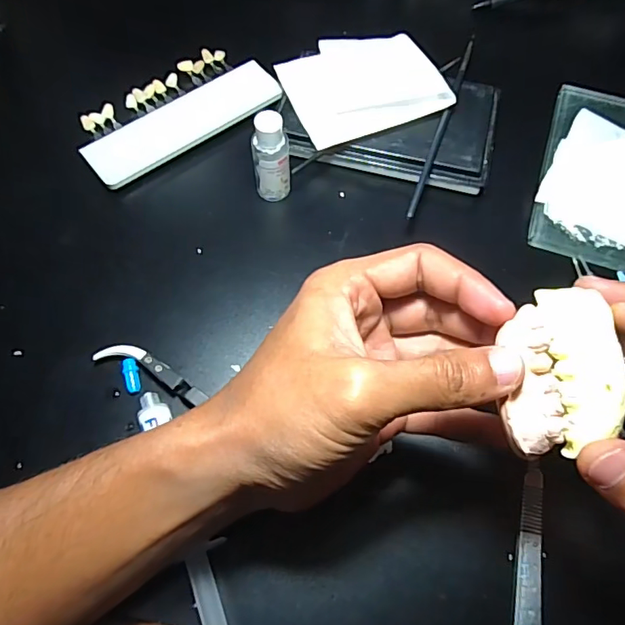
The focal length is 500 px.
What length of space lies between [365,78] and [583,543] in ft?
1.048

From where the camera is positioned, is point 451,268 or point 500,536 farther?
point 500,536

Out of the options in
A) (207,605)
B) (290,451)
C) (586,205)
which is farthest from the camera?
(586,205)

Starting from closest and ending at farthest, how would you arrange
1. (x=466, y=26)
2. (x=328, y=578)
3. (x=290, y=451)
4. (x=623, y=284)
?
(x=290, y=451) → (x=623, y=284) → (x=328, y=578) → (x=466, y=26)

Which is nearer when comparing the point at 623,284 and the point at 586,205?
the point at 623,284

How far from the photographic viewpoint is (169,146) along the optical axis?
1.175 ft

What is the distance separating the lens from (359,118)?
1.126ft

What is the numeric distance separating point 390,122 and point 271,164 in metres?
0.093

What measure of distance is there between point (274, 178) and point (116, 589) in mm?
238

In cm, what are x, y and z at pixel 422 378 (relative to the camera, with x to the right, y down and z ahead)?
(3.8, 2.3, 17.0)

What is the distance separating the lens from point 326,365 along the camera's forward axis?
0.171 m

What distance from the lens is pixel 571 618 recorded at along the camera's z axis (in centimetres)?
23.6

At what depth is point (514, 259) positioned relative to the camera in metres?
0.325

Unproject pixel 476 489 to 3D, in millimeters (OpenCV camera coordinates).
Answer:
(87, 94, 265)

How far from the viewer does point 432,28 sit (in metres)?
0.436

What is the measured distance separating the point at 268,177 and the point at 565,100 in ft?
0.776

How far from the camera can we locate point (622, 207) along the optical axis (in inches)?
12.84

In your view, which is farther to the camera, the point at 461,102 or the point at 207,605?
the point at 461,102

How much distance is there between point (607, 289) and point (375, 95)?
0.221m

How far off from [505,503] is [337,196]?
21.7 centimetres

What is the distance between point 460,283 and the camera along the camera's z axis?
202 millimetres

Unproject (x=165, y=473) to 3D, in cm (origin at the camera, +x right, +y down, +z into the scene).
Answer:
(-5.4, 5.9, 18.3)

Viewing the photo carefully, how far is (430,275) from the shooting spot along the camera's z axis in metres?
0.208
